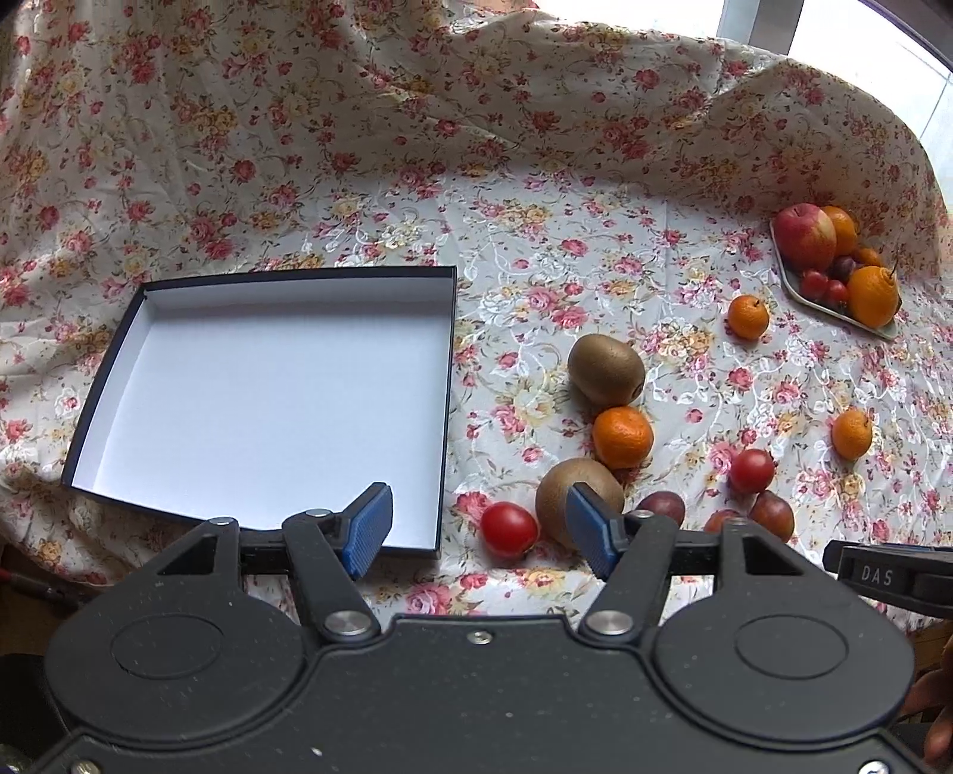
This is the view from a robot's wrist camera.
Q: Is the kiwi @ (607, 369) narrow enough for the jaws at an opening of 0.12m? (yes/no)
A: yes
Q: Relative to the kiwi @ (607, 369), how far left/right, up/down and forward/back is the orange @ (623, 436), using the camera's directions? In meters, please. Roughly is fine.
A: 0.01m right / 0.04m down / 0.01m back
